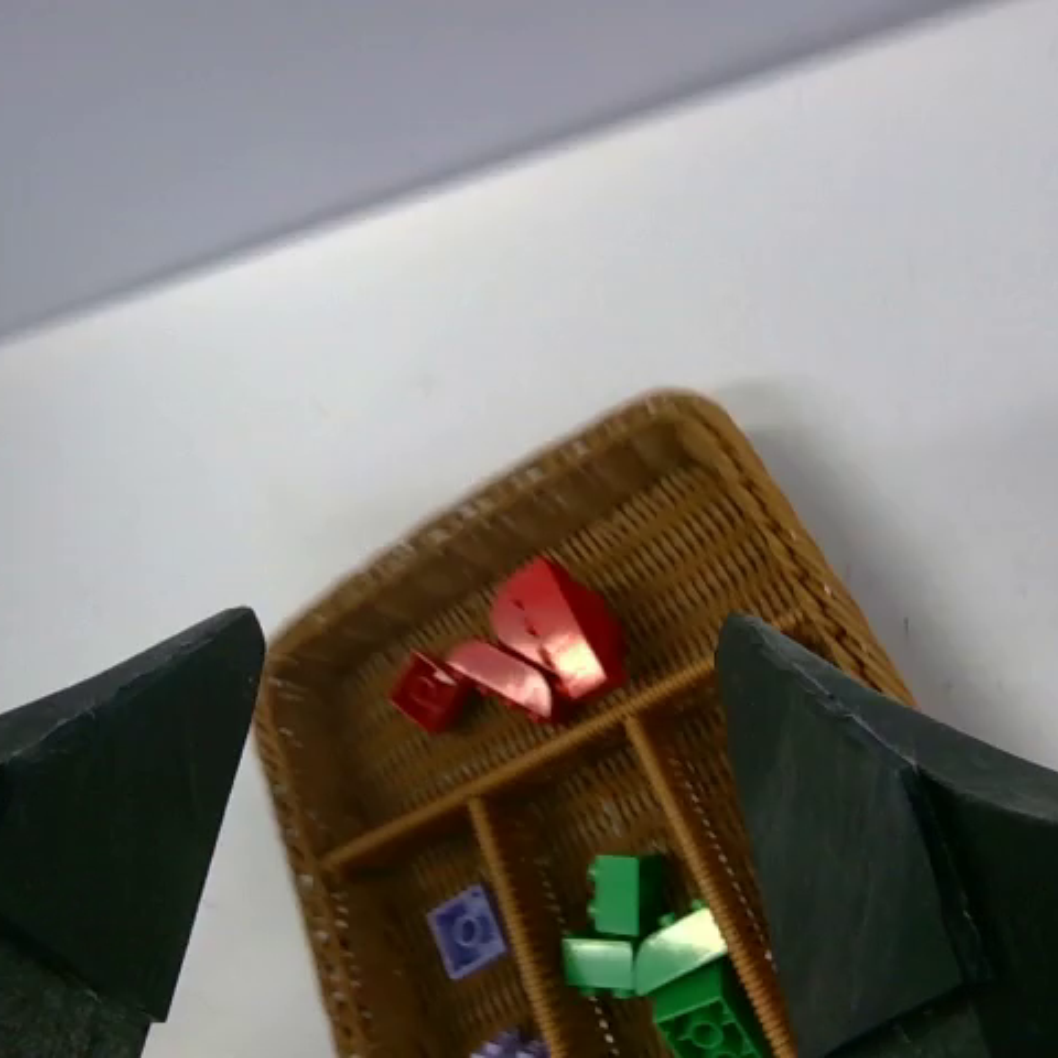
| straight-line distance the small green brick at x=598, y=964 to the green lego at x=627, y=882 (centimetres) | 4 |
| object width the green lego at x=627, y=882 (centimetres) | 3 |
